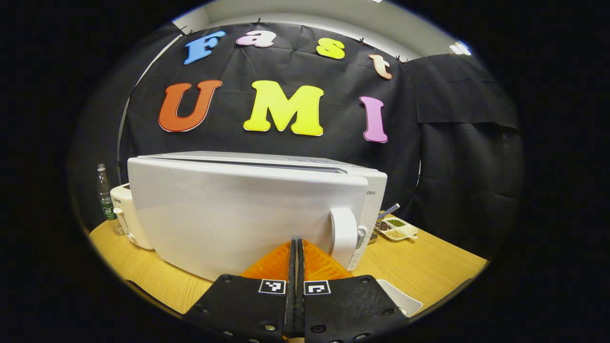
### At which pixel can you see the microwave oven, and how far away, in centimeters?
(247, 210), 13.3 cm

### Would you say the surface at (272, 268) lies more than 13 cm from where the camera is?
no

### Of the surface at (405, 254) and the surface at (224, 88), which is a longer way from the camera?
the surface at (224, 88)

